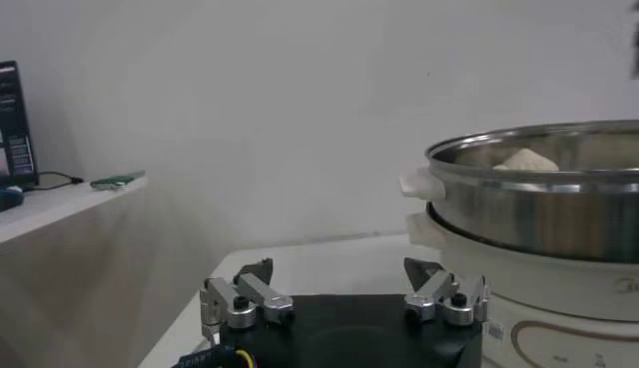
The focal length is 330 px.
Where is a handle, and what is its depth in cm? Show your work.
Location: (420, 184)
Edge pixels: (400, 184), (443, 184)
Apparent size = 443 − 400 = 43 px
Real size ≈ 4.8 cm
Distance = focal length × real size / apparent size = 330 × 4.8 / 43 = 36.8 cm
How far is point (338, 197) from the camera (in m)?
0.72
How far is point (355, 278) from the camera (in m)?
0.57
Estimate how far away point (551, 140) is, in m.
0.46
